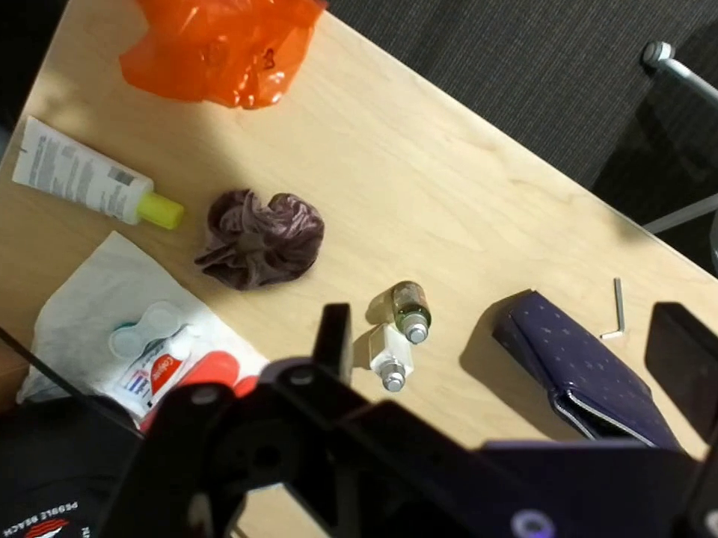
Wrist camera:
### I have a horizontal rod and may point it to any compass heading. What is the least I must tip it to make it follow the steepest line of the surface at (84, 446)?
80°.

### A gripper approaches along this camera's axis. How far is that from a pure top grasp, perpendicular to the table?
20°.

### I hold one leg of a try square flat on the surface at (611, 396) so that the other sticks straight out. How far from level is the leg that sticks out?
7°.

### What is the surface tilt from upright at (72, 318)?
87°.

